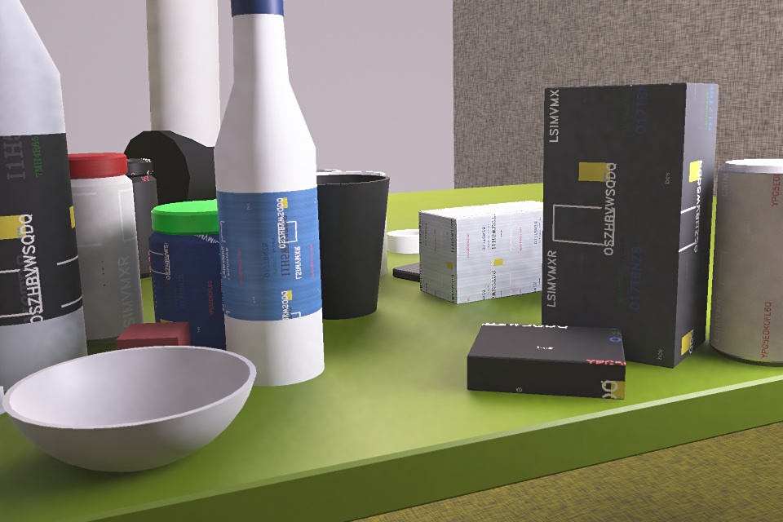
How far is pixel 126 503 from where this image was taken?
335 mm

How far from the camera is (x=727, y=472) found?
186.8cm

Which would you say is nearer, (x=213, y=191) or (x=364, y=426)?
(x=364, y=426)

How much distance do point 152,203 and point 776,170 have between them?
0.561 meters

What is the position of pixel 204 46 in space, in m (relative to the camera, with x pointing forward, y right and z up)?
(0.865, -0.203, 0.233)

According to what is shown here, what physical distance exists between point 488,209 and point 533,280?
0.073m

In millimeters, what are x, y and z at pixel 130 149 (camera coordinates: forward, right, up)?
(881, -289, 123)

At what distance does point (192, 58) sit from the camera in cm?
85.9

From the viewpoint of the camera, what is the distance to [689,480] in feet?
6.011

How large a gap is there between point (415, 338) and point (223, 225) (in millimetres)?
168

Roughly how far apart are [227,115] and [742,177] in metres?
0.306

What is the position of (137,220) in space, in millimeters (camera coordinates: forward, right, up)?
(773, -246, 39)

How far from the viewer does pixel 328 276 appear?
608 millimetres

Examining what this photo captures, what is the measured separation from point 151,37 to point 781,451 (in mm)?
1801

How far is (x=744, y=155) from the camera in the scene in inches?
147.00

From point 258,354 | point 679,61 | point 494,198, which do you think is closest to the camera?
point 258,354

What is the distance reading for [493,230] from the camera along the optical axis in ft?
2.167

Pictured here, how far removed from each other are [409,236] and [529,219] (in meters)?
0.235

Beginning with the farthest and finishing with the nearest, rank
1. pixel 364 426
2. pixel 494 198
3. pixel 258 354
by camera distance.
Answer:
pixel 494 198
pixel 258 354
pixel 364 426

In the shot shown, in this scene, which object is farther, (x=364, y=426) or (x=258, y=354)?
(x=258, y=354)

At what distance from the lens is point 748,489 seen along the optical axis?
178.4cm

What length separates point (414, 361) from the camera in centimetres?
51.2
